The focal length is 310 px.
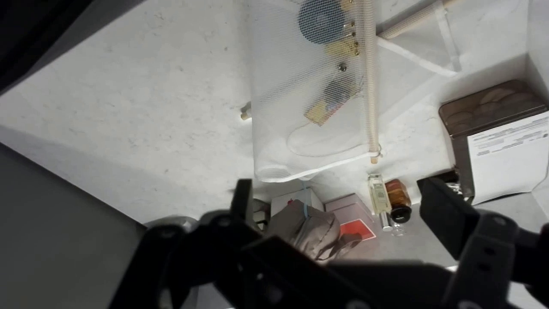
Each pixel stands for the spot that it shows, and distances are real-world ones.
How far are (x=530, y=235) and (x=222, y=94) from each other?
433mm

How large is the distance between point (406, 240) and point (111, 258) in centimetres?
66.1

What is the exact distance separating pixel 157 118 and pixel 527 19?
54.7cm

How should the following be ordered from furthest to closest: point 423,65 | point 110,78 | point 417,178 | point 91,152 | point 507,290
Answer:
point 417,178, point 91,152, point 110,78, point 423,65, point 507,290

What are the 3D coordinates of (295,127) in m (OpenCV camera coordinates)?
(0.032, -0.047, 0.530)

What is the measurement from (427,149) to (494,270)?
0.556 m

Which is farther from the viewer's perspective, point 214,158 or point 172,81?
point 214,158

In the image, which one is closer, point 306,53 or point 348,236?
point 306,53

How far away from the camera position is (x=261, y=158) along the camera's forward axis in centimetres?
59.6

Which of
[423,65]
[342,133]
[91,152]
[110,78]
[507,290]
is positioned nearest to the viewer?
[507,290]

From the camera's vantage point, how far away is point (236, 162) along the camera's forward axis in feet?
2.015

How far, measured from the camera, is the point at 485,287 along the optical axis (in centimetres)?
7.5

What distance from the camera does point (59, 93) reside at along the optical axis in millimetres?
484

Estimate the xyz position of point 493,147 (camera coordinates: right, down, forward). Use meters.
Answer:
(0.326, -0.011, 0.474)

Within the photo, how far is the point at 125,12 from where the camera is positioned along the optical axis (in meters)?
0.393

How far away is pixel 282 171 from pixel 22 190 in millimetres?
496

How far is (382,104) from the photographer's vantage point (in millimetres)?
493

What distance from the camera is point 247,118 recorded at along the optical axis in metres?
0.519

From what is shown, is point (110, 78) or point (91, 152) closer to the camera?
point (110, 78)

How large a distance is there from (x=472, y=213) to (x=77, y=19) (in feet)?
1.641

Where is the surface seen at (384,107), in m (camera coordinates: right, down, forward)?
(0.169, -0.075, 0.496)

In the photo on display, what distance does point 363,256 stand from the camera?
713 mm

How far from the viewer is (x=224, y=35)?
41.7cm
